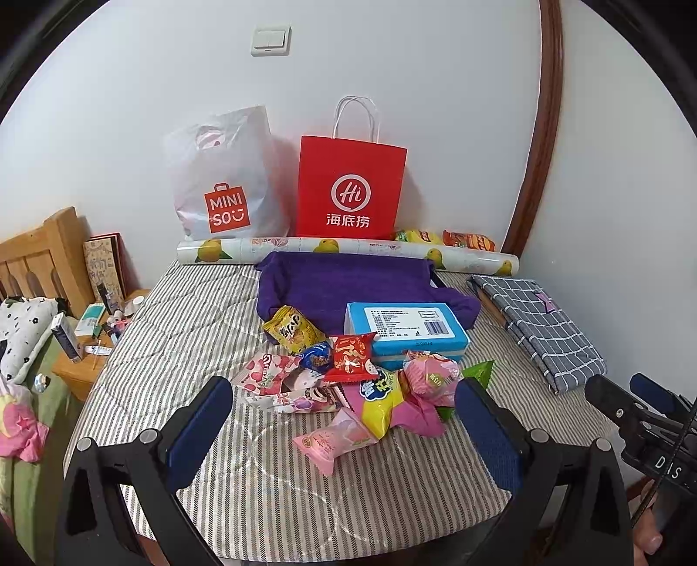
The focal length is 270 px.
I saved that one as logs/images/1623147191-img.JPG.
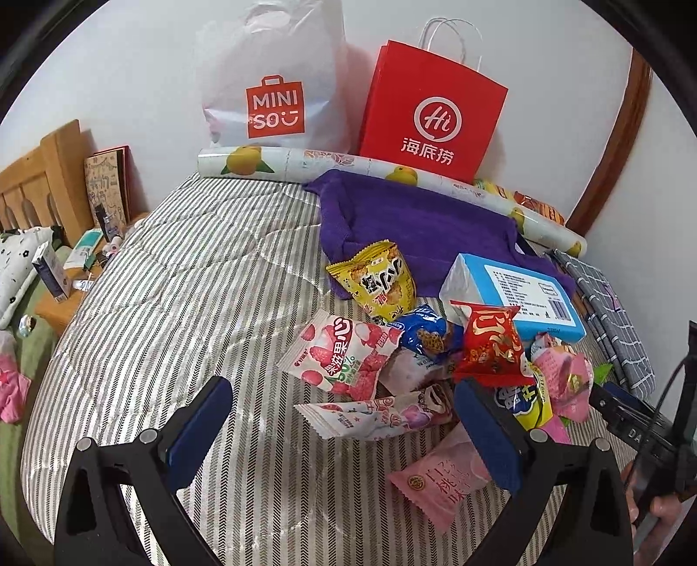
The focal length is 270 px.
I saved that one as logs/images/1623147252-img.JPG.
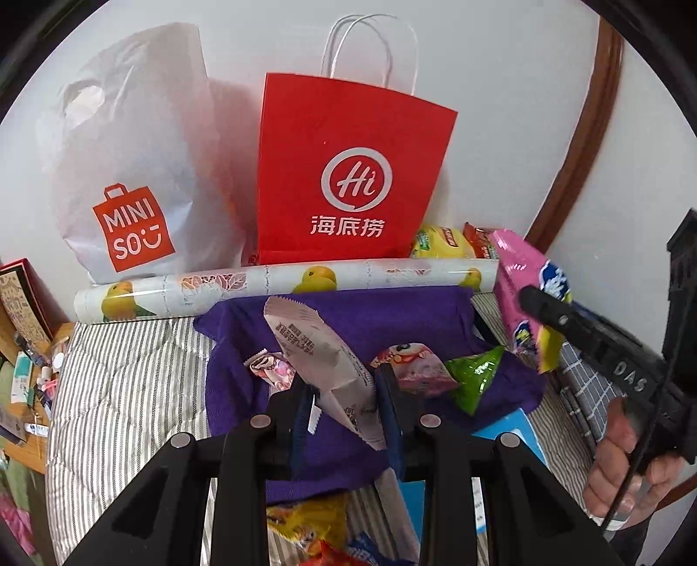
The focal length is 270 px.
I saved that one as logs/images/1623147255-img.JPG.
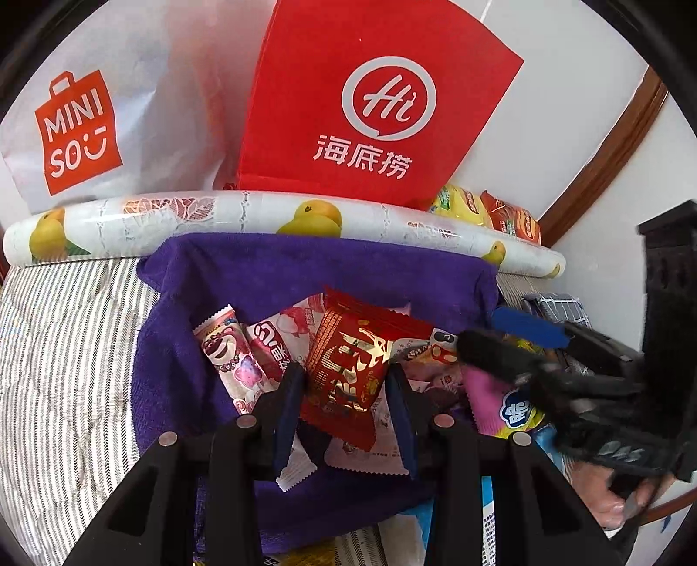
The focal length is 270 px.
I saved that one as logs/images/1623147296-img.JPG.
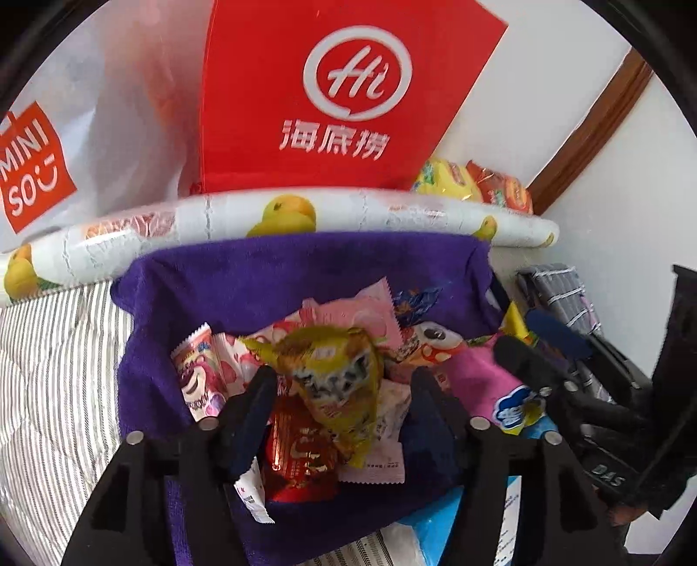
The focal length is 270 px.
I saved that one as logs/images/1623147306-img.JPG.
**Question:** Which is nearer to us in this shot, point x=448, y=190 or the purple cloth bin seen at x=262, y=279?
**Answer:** The purple cloth bin seen at x=262, y=279 is in front.

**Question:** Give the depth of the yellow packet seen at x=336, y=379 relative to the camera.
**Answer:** That's 10.2 centimetres.

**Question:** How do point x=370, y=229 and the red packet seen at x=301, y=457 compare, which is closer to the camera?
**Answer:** Closer: the red packet seen at x=301, y=457

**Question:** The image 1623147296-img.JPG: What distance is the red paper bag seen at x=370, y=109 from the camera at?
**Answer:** It's about 18.2 centimetres away.

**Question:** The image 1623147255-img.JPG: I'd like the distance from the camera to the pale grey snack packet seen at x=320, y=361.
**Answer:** The camera is 10.0 centimetres from the pale grey snack packet seen at x=320, y=361.

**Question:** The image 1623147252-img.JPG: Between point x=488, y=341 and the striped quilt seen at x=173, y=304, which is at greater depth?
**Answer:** The striped quilt seen at x=173, y=304 is further.

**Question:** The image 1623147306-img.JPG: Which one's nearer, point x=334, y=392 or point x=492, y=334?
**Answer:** That's point x=334, y=392.

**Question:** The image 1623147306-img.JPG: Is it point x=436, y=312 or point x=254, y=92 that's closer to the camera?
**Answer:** Going with point x=254, y=92.

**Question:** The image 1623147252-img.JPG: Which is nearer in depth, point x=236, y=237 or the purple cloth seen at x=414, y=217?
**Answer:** Point x=236, y=237 sits closer.

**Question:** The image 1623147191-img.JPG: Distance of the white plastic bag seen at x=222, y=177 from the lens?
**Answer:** It's 44.9 centimetres away.

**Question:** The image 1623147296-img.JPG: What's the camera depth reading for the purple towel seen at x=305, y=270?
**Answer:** 22.3 centimetres.

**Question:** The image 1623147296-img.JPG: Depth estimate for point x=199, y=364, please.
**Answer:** Close to 14.3 centimetres.

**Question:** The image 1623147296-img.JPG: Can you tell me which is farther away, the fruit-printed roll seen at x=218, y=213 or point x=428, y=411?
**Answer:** It's the fruit-printed roll seen at x=218, y=213.

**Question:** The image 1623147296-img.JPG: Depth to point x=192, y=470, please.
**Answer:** It's about 6.2 centimetres away.

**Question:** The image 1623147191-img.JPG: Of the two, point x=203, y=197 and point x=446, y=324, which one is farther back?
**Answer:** My answer is point x=203, y=197.

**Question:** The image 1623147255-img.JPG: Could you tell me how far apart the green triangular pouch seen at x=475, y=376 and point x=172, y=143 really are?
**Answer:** The distance is about 38.1 centimetres.

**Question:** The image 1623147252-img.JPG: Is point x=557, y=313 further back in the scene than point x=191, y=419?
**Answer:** Yes.

